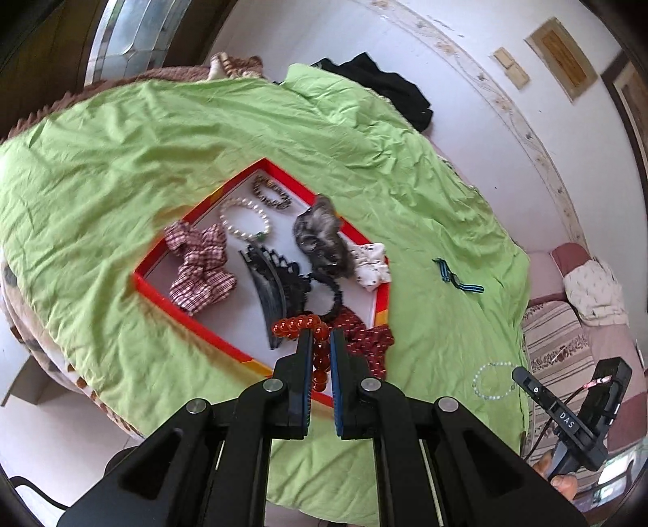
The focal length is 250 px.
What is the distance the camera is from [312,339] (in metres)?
0.117

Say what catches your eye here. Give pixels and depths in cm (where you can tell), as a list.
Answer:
- red-rimmed tray (380, 307): 34.5 cm
- red bead bracelet (301, 326)
- pearl bracelet (245, 219)

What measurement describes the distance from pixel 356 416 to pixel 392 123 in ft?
2.441

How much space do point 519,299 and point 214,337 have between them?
923 mm

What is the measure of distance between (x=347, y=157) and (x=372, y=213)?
0.167 m

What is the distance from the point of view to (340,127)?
0.535 meters

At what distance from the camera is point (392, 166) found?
1.996 feet

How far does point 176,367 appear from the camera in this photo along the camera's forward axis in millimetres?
163

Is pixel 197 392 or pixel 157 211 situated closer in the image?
pixel 197 392

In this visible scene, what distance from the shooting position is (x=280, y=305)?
224 mm

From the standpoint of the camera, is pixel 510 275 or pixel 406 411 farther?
pixel 510 275

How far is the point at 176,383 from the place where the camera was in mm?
158

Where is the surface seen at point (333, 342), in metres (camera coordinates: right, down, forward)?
(0.005, 0.032, 0.110)

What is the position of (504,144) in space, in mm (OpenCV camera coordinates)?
(714, -498, 686)

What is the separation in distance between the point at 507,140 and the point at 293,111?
821 millimetres

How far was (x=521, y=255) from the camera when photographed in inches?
27.07

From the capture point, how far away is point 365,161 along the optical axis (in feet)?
1.939

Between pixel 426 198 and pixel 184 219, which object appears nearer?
pixel 184 219
